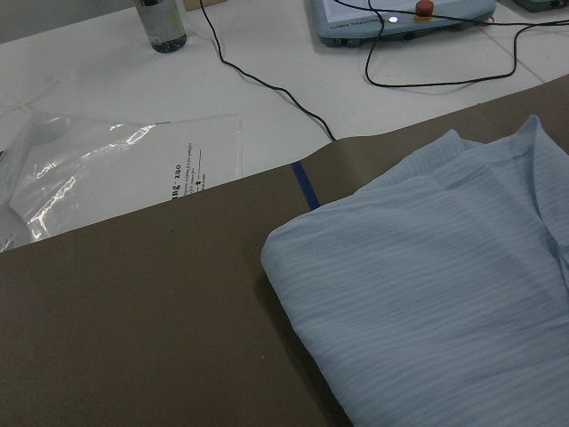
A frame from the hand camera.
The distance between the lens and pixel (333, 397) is 0.292 m.
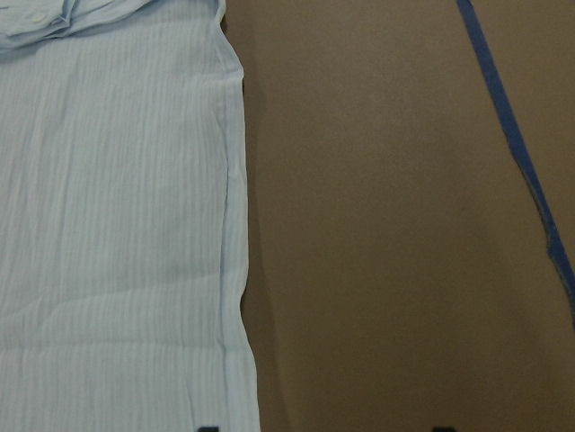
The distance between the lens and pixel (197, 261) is 0.261 m.
